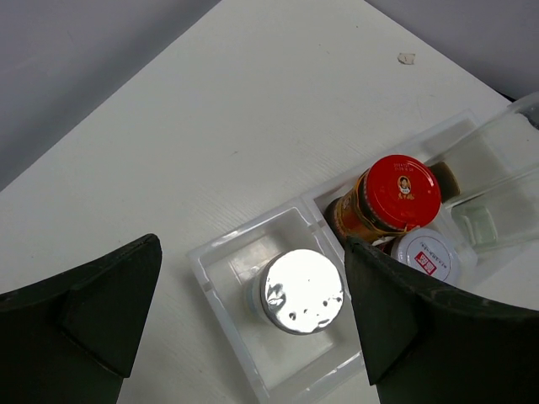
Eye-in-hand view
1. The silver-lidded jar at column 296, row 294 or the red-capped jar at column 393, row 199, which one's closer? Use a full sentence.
Looking at the red-capped jar at column 393, row 199 and the silver-lidded jar at column 296, row 294, the camera sits closer to the silver-lidded jar.
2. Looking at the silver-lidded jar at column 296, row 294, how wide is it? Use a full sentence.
For the silver-lidded jar at column 296, row 294, the width is 2.2 inches.
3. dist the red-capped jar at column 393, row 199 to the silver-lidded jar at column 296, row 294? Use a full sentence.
In the real scene, the red-capped jar at column 393, row 199 and the silver-lidded jar at column 296, row 294 are separated by 4.5 inches, point to point.
